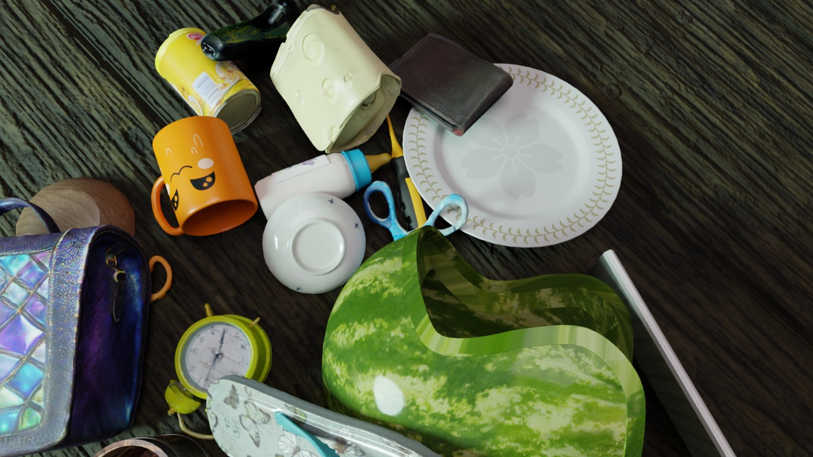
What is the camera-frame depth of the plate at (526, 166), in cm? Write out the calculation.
Opposite edges: (403, 152), (621, 152)
Physical span across the line of sight ≈ 24.1 cm
Span in pixels = 621 - 403 = 218 px
Focal length ≈ 580 px
Depth = focal length · physical span / span in pixels = 580 · 24.1 / 218 = 64.1 cm
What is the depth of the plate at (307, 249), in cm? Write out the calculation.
Opposite edges: (262, 242), (365, 242)
Physical span across the line of sight ≈ 10.3 cm
Span in pixels = 365 - 262 = 103 px
Depth = focal length · physical span / span in pixels = 580 · 10.3 / 103 = 58.0 cm
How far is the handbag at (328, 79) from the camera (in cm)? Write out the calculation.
Opposite edges: (287, 31), (376, 131)
Physical span across the line of sight ≈ 14.1 cm
Span in pixels = √((376 - 287)² + (131 - 31)²) = 134 px
Depth = focal length · physical span / span in pixels = 580 · 14.1 / 134 = 61.0 cm
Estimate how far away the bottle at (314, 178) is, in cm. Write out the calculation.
Opposite edges: (256, 195), (390, 159)
Physical span across the line of sight ≈ 14.6 cm
Span in pixels = √((390 - 256)² + (195 - 159)²) = 139 px
Depth = focal length · physical span / span in pixels = 580 · 14.6 / 139 = 60.9 cm
